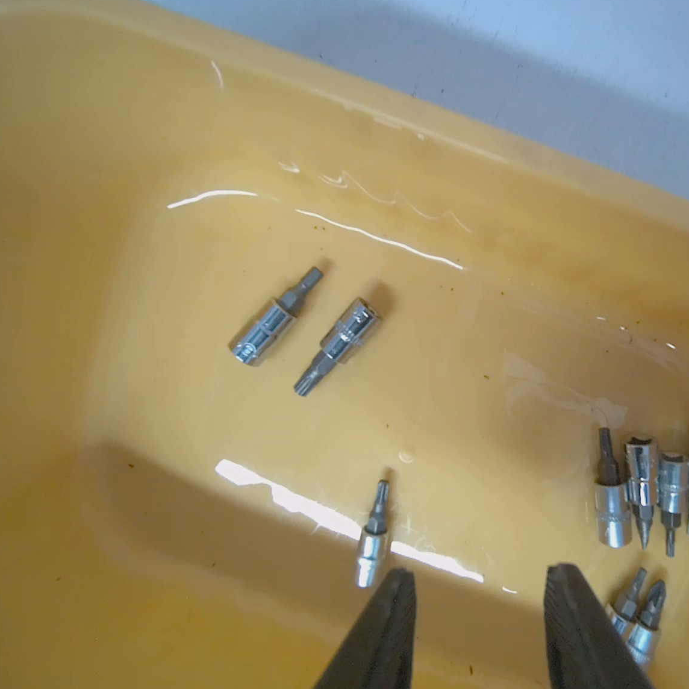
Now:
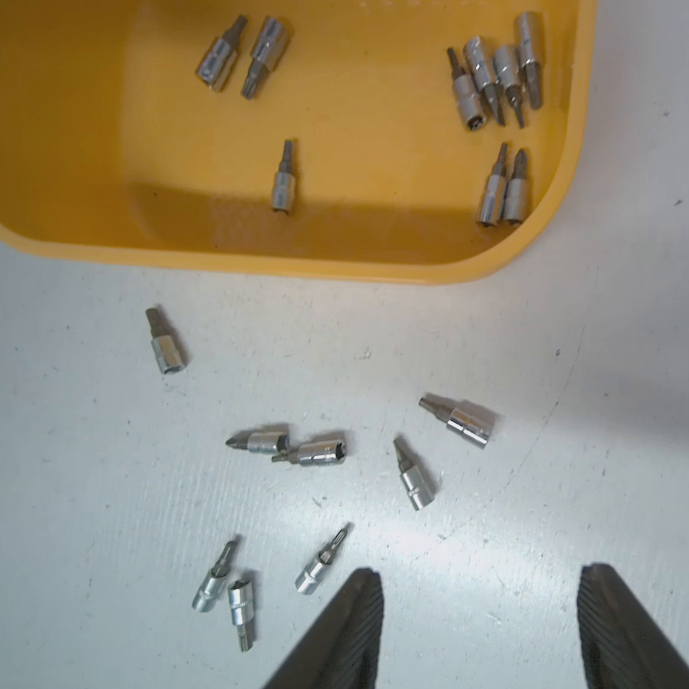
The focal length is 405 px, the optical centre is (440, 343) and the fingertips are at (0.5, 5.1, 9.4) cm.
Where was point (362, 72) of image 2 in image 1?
[474, 405]
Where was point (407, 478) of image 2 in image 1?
out of view
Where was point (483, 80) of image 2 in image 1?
[640, 497]
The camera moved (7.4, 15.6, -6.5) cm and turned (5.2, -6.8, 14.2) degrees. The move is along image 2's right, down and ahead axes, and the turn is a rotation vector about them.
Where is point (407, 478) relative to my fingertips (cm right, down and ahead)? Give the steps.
Same point in image 1: out of view, so can't triangulate
Depth by eye ~ 19.2 cm
Right of the camera ~ -1.6 cm
Down from the camera ~ 6.0 cm
Offset = (right, down, depth) - fingertips = (-1.6, 6.0, 19.2) - (0.5, 5.1, 9.4) = (-2.1, 0.9, 9.8) cm
If I closed now, would that point be between the fingertips? no
